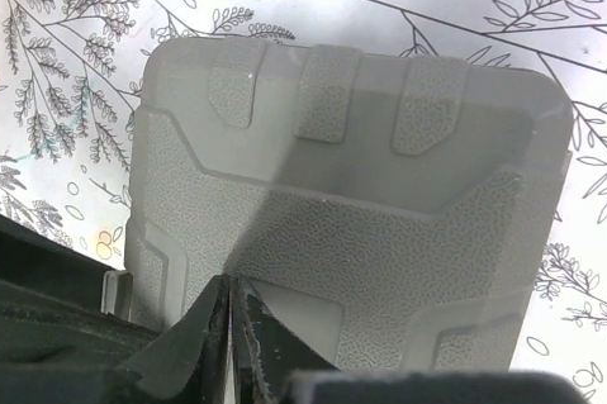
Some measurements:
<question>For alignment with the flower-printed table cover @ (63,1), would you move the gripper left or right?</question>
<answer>Left.</answer>
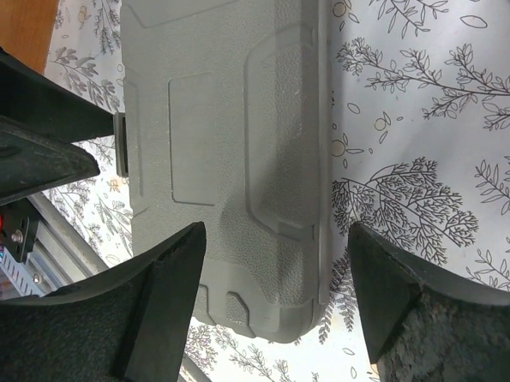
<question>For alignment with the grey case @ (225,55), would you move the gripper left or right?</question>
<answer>Left.</answer>
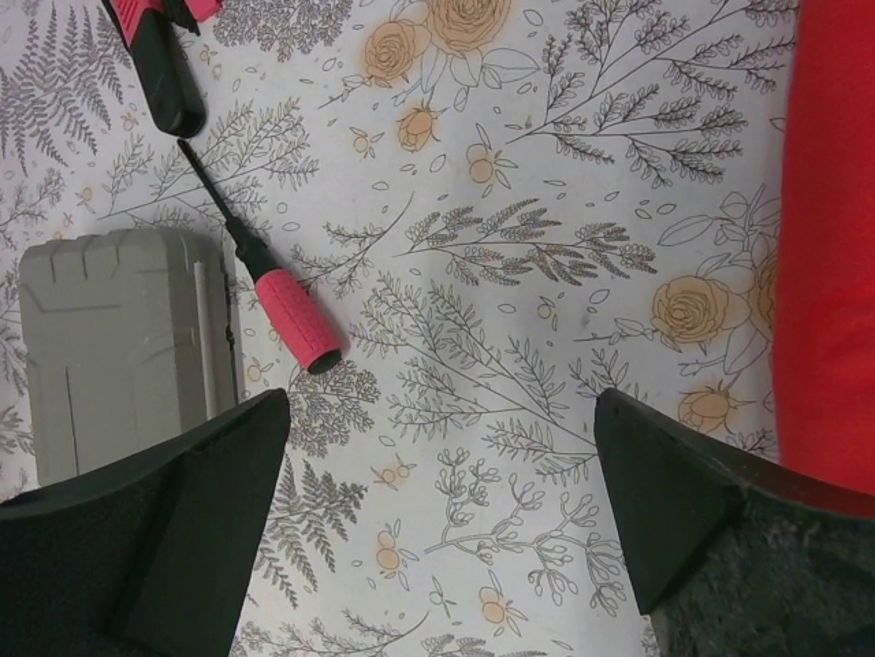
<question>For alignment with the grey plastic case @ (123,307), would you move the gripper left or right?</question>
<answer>Left.</answer>
